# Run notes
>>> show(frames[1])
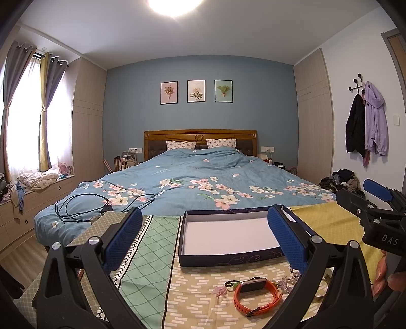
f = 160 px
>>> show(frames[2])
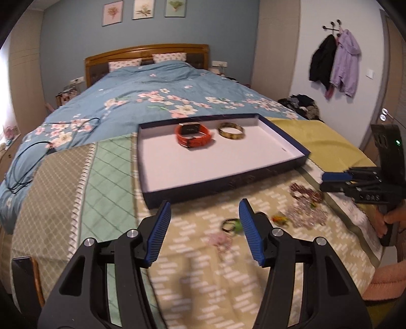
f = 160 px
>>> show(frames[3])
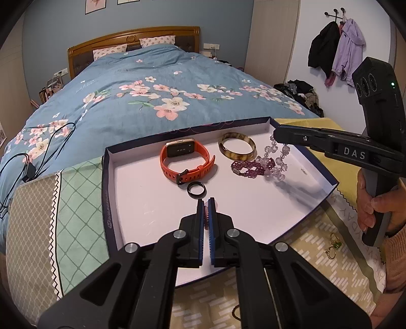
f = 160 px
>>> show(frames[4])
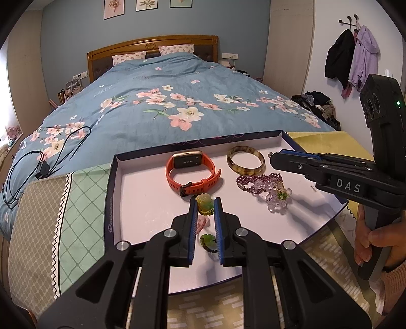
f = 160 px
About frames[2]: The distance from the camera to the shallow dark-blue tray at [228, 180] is 19.6 cm.
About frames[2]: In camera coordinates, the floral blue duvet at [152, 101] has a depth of 62.0 cm.
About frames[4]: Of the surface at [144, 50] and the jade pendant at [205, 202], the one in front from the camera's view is the jade pendant at [205, 202].
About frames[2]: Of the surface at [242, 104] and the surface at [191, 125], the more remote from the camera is the surface at [242, 104].
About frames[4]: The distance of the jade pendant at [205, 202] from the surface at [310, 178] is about 9.7 cm.
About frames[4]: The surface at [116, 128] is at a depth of 40.3 cm.
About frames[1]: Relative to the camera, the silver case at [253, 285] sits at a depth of 17.5 cm.
